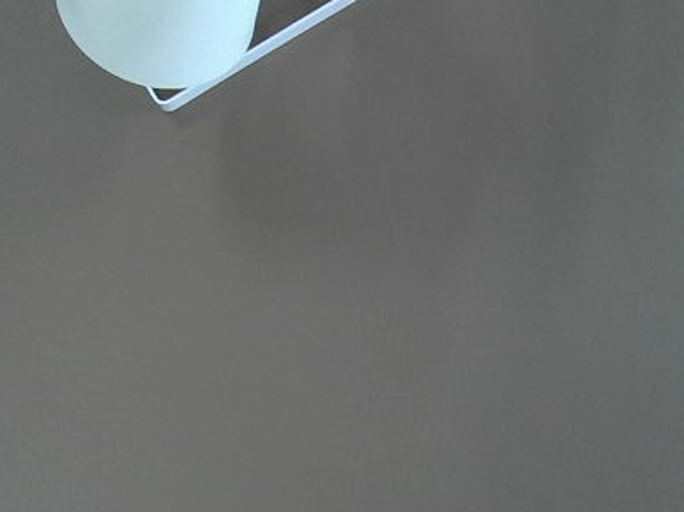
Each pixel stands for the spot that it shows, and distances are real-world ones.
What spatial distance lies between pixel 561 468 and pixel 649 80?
191 mm

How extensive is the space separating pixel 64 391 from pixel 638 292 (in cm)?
28.3

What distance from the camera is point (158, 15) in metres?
0.281

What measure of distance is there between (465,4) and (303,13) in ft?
0.256

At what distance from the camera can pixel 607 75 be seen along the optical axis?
409 millimetres

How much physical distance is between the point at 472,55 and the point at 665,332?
0.532 feet

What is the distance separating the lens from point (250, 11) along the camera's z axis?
0.298 metres

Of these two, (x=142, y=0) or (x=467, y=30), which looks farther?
(x=467, y=30)

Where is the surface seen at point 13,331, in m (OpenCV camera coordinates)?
(-0.162, 0.037, 0.396)

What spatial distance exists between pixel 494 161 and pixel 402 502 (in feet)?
0.560

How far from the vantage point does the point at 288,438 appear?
0.394 m

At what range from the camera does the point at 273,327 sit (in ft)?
1.305

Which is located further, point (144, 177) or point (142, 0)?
point (144, 177)

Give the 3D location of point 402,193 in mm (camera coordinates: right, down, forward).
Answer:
(29, -30, 403)

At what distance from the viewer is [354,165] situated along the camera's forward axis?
0.404m

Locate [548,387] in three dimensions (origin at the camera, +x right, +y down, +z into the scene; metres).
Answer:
(0.100, 0.064, 0.398)

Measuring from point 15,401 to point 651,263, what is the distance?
31.6cm

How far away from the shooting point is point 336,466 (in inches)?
15.50

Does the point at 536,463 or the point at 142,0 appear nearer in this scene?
the point at 142,0

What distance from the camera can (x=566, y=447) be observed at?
39.6 cm

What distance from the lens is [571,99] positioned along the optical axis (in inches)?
16.05
